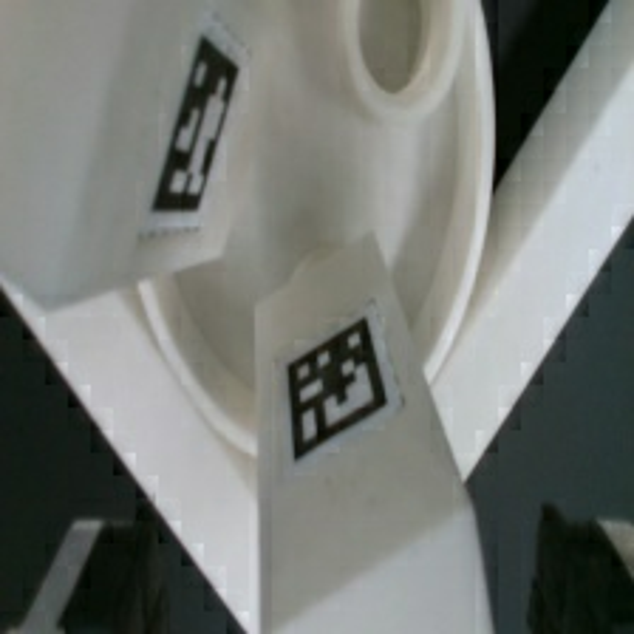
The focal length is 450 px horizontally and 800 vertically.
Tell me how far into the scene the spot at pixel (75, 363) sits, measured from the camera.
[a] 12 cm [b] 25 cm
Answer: a
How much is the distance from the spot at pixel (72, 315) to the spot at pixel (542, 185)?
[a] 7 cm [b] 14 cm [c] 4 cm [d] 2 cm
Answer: b
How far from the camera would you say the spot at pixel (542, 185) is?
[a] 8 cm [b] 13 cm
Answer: b
